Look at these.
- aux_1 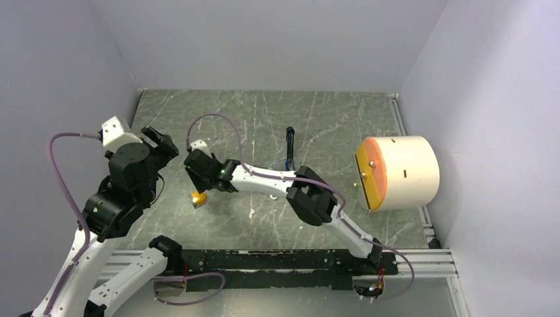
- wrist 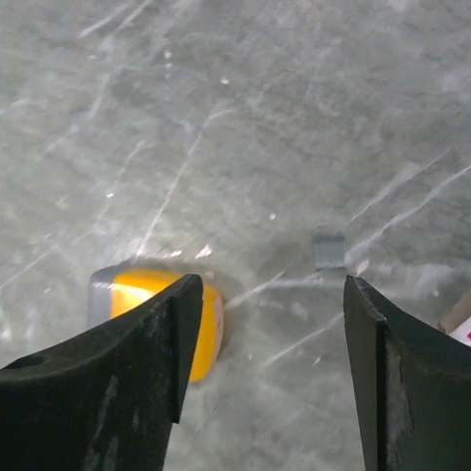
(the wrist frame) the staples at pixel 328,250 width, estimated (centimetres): 1.4
